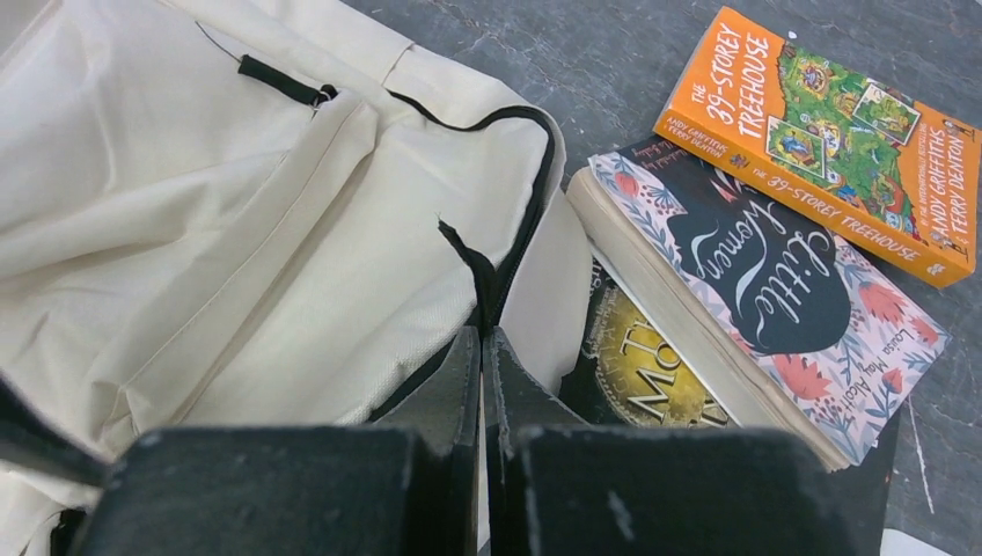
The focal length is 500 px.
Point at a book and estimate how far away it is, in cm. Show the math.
Pixel: (810, 346)
Edge pixels: (596, 156), (887, 419)
Size in pixels = sqrt((887 - 596)**2 + (419 - 156)**2) = 392 px
Actual size ~ 19.7 cm
Depth = focal length * actual size / size in pixels = 500 * 19.7 / 392 = 25.1 cm
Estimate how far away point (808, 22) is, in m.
0.391
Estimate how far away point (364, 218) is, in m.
0.279
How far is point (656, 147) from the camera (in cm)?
30.9
